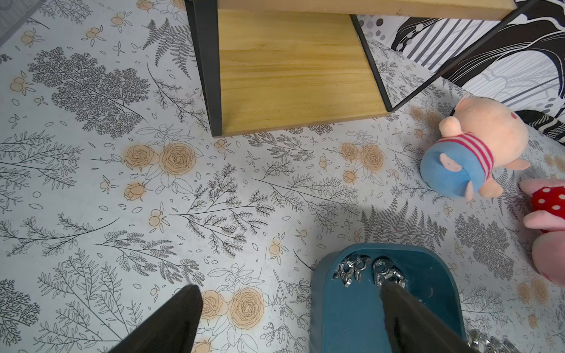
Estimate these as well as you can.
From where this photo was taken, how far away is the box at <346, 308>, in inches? About 9.6 in.
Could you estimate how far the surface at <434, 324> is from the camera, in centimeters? 6.1 cm.
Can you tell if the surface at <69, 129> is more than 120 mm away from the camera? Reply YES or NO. YES
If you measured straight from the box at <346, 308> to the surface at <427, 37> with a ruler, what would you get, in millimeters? Close to 494 mm.
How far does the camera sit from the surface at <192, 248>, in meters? Around 0.230 m.
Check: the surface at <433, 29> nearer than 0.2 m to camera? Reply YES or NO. NO
